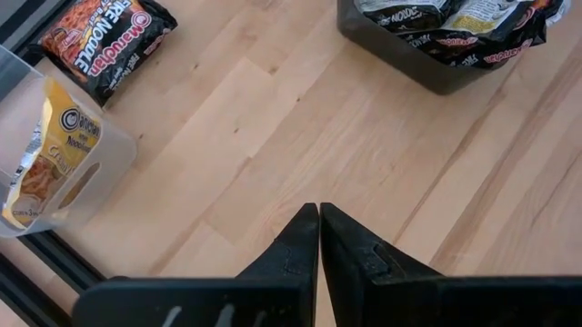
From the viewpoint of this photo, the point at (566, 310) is 0.036 m away.
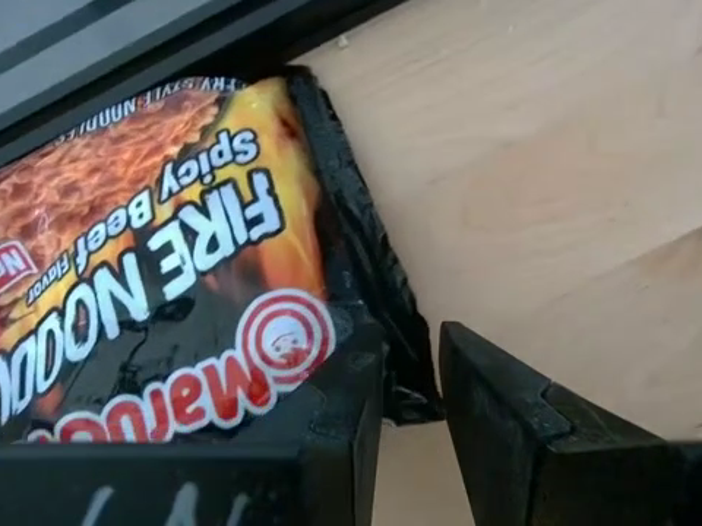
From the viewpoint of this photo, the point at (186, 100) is 0.137 m away.
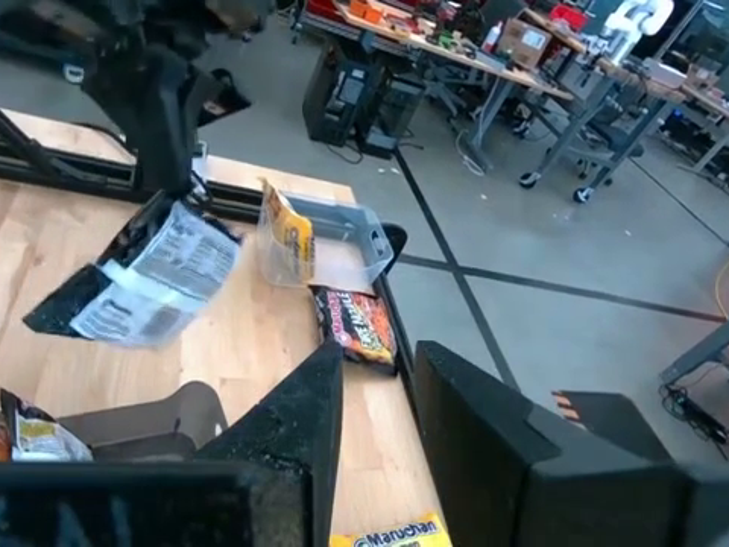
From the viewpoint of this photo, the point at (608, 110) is 4.193 m away.
